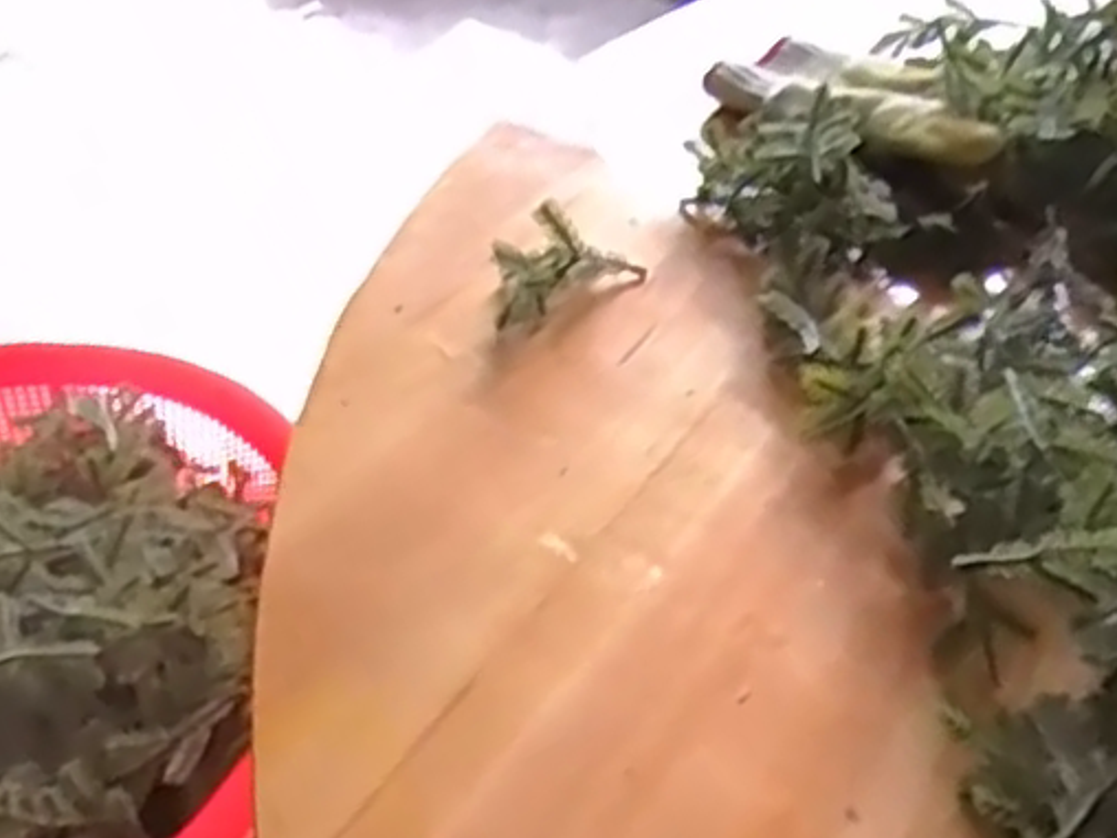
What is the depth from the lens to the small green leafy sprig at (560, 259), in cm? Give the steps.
Edges: (496, 331), (646, 268)
True size parallel to the image plane: about 7.4 cm
Size in the image = sqrt((646 - 496)^2 + (331 - 268)^2) = 163 px
Focal length: about 1260 px
Distance = focal length * true size / size in the image = 1260 * 7.4 / 163 = 57.2 cm
